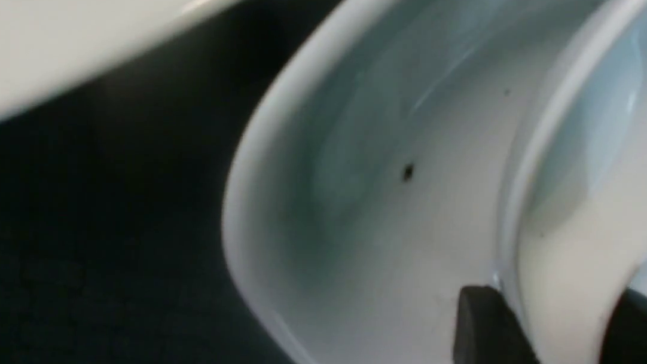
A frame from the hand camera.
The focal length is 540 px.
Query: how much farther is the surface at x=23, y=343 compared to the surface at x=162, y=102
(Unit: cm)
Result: 3.2 cm
